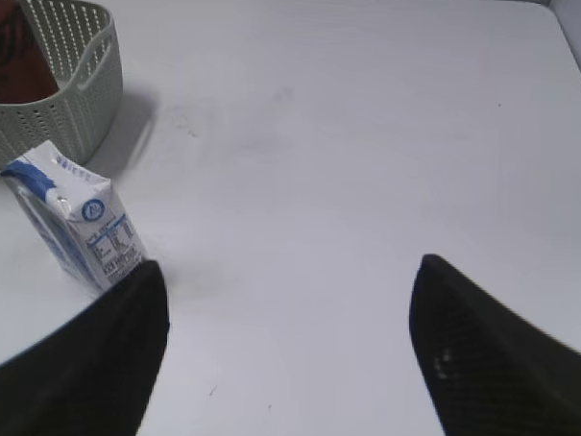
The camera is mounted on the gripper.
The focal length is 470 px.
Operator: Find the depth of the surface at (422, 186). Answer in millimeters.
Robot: 417 millimeters.
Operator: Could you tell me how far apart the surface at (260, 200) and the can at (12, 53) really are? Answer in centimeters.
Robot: 22.3 centimeters.
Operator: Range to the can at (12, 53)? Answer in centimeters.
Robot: 36.3 centimeters.
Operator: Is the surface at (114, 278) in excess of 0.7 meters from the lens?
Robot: No.
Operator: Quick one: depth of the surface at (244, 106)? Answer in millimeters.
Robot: 480 millimeters.
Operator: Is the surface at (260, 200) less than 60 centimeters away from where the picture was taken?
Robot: Yes.
